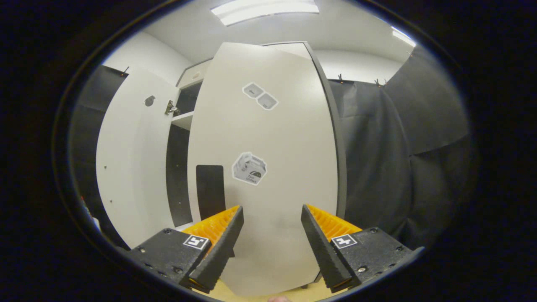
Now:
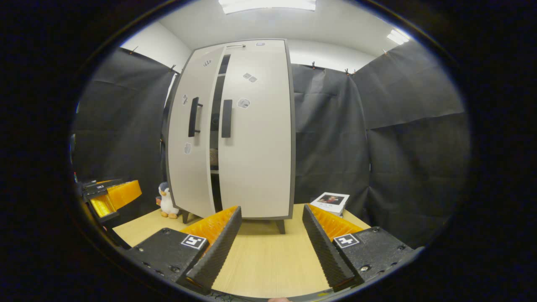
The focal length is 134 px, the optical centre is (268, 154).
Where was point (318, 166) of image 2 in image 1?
[358, 208]
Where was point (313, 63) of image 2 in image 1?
[339, 77]
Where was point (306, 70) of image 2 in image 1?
[335, 85]
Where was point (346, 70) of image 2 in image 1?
[377, 81]
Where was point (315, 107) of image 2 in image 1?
[353, 134]
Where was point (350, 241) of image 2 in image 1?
on the gripper
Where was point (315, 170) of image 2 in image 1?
[354, 213]
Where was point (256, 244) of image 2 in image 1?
out of view
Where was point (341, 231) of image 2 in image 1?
on the gripper
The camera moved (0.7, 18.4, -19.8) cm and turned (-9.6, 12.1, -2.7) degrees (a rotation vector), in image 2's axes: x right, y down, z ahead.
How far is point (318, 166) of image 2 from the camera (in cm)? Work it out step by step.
Match in image 1: (358, 208)
Lens distortion: too large to triangulate
Estimated depth ~ 101.2 cm
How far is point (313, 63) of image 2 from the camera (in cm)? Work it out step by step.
Match in image 1: (339, 77)
Lens distortion: too large to triangulate
Estimated depth ~ 98.4 cm
